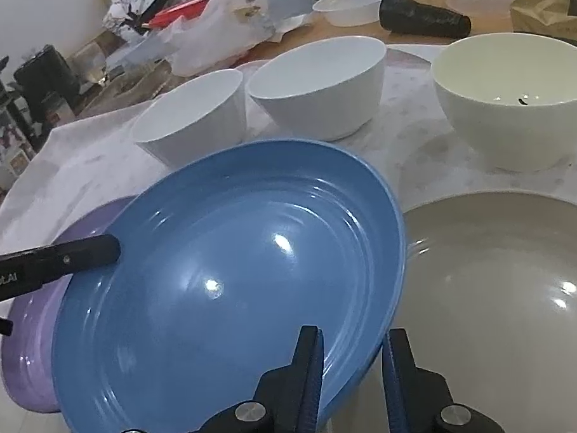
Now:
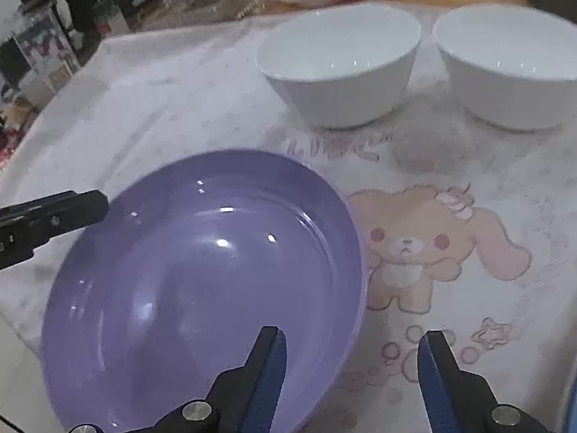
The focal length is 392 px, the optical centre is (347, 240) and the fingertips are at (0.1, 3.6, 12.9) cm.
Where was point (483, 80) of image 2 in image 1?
[287, 106]
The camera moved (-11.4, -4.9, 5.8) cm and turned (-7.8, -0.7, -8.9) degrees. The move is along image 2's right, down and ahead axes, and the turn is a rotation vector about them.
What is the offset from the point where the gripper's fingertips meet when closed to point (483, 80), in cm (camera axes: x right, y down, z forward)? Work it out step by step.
Same point in image 1: (287, 106)
Lens distortion: too large to triangulate
Depth: about 20.8 cm
Right of the camera: about 8.1 cm
Down from the camera: about -9.5 cm
From the fingertips = (right, down, depth) - fingertips = (8.1, -9.5, 20.8) - (0.1, 3.6, 12.9) = (8.0, -13.1, 7.9) cm
Would closing now pinch that exact spot? no
